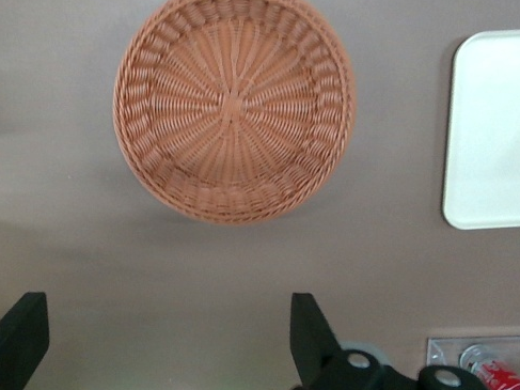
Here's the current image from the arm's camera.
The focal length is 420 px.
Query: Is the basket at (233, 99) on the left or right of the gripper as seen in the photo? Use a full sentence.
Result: Aligning the TCP with the basket at (233, 99) requires a shift to the right.
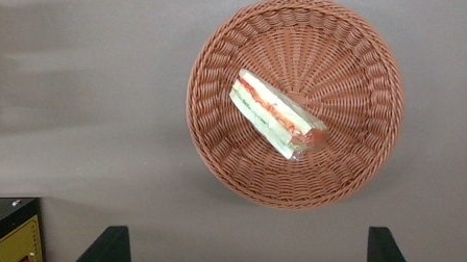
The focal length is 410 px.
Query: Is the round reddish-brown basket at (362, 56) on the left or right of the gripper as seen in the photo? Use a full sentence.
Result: Aligning the TCP with the round reddish-brown basket at (362, 56) requires a shift to the right.
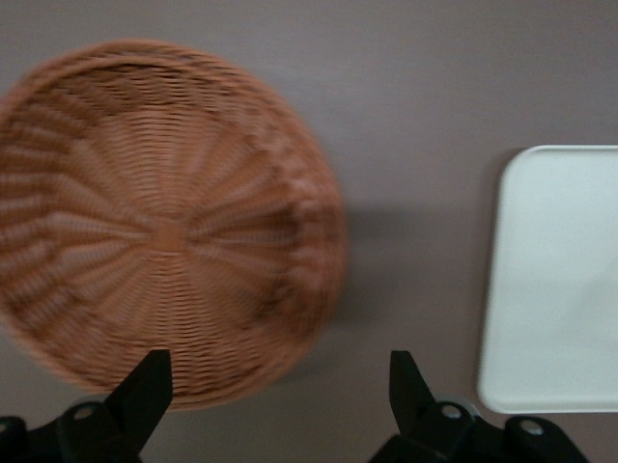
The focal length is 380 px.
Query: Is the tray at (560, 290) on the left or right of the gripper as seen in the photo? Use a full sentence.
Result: Aligning the TCP with the tray at (560, 290) requires a shift to the right.
